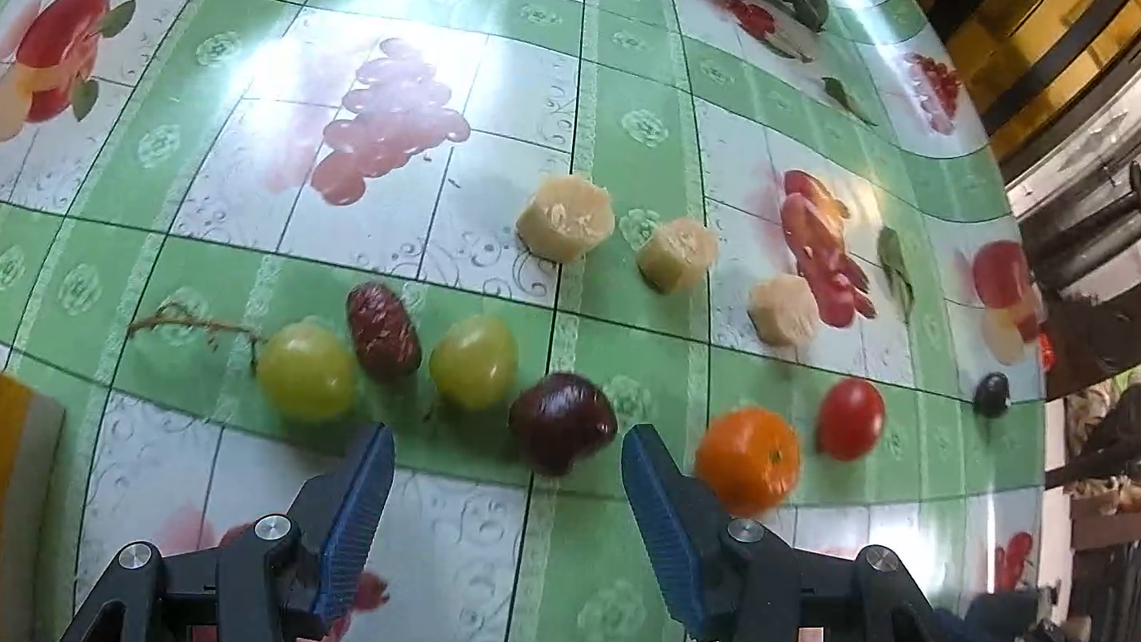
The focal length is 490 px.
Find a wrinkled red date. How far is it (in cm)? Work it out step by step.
Position in the image: (382, 328)
Endpoints: (367, 282), (398, 382)
Span in pixels = √((398 - 367)² + (382 - 282)²) = 105 px
Real span ≈ 3.0 cm
Distance from the camera = focal length · real span / span in pixels = 490 · 3.0 / 105 = 14.0 cm
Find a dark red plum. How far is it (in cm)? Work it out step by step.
Position in the image: (562, 423)
Endpoints: (519, 450), (602, 390)
Span in pixels = √((602 - 519)² + (450 - 390)²) = 102 px
Real span ≈ 2.8 cm
Distance from the camera = focal length · real span / span in pixels = 490 · 2.8 / 102 = 13.5 cm
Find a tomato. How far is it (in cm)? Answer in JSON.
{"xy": [850, 419], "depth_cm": 15.1}
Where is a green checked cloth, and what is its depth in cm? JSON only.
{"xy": [592, 634], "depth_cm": 12.9}
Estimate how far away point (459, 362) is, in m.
0.13
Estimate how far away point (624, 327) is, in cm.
16.8
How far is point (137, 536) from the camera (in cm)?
11.0
